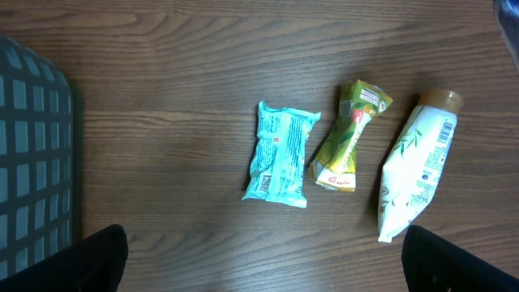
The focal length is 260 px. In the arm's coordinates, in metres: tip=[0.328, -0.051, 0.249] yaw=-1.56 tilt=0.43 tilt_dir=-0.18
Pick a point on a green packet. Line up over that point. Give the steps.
Green packet: at (365, 101)
Going straight down, the gripper lands at: (242, 165)
Error right in the image ≈ 0.135 m
Error up in the image ≈ 0.080 m
Image right, in the arm's axes = (cos(yaw), sin(yaw)) = (cos(-1.56), sin(-1.56)) = (0.011, -1.000)
Image up, in the arm's axes = (-sin(yaw), cos(yaw)) = (1.000, 0.011)
Move = error right × image right + error up × image up = 0.135 × (0.011, -1.000) + 0.080 × (1.000, 0.011) = (0.081, -0.134) m
Target = tip + move = (0.328, -0.051) + (0.081, -0.134) = (0.409, -0.185) m
Distance to move = √(0.081² + (-0.134)²) = 0.157 m
Lined up to begin with (within 0.02 m)? 0.157 ≥ 0.02, so no
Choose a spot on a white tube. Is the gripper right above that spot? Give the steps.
White tube: at (413, 165)
Going straight down, the gripper lands at: (242, 165)
Error right in the image ≈ 0.216 m
Error up in the image ≈ 0.005 m
Image right, in the arm's axes = (cos(yaw), sin(yaw)) = (cos(-1.56), sin(-1.56)) = (0.011, -1.000)
Image up, in the arm's axes = (-sin(yaw), cos(yaw)) = (1.000, 0.011)
Move = error right × image right + error up × image up = 0.216 × (0.011, -1.000) + 0.005 × (1.000, 0.011) = (0.007, -0.216) m
Target = tip + move = (0.328, -0.051) + (0.007, -0.216) = (0.335, -0.267) m
Distance to move = √(0.007² + (-0.216)²) = 0.216 m
Lined up (within 0.02 m)? 0.216 ≥ 0.02, so no
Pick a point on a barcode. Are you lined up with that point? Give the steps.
Barcode: at (448, 125)
Going straight down, the gripper lands at: (242, 165)
Error right in the image ≈ 0.249 m
Error up in the image ≈ 0.056 m
Image right, in the arm's axes = (cos(yaw), sin(yaw)) = (cos(-1.56), sin(-1.56)) = (0.011, -1.000)
Image up, in the arm's axes = (-sin(yaw), cos(yaw)) = (1.000, 0.011)
Move = error right × image right + error up × image up = 0.249 × (0.011, -1.000) + 0.056 × (1.000, 0.011) = (0.059, -0.248) m
Target = tip + move = (0.328, -0.051) + (0.059, -0.248) = (0.387, -0.299) m
Distance to move = √(0.059² + (-0.248)²) = 0.255 m
Lined up (within 0.02 m)? 0.255 ≥ 0.02, so no
